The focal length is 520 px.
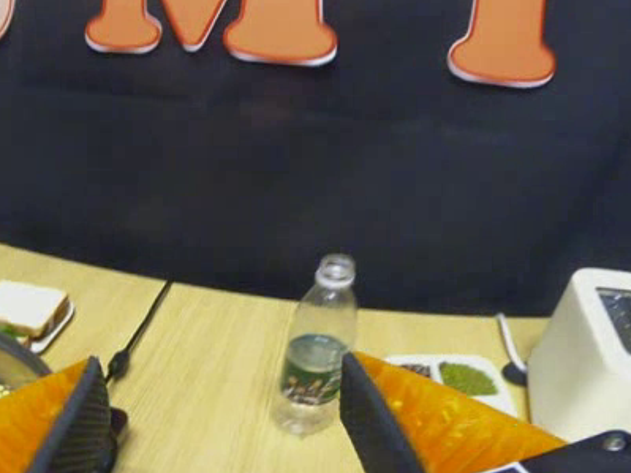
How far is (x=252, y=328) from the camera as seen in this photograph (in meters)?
0.699

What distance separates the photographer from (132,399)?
1.715ft

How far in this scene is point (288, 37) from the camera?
63.2 centimetres

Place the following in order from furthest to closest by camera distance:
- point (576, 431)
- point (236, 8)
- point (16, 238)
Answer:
point (16, 238), point (236, 8), point (576, 431)

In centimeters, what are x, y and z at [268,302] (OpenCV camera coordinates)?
(-6.7, 11.1, 77.0)

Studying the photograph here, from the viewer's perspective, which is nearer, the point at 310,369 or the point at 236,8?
the point at 310,369

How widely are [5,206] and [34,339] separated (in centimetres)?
32.1

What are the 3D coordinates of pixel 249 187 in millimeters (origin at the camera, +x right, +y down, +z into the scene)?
(-92, -80, 730)

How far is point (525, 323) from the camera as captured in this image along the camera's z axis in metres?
0.749

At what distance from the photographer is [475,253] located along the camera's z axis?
757mm

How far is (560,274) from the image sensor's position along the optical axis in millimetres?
763

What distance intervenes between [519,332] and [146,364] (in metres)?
0.518

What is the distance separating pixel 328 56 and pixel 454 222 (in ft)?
1.038

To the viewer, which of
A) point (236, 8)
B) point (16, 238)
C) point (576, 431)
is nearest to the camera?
point (576, 431)

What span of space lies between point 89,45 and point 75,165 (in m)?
0.210

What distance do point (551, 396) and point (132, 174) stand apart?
654mm

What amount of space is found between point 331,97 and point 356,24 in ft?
0.377

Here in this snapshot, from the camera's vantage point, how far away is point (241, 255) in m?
0.780

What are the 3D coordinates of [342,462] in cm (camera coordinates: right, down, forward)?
(3.8, 25.3, 47.3)

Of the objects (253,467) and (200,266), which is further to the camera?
(200,266)

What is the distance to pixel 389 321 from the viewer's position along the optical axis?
743 mm

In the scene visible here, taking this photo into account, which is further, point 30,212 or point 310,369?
point 30,212

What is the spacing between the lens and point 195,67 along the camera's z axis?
65.4 cm
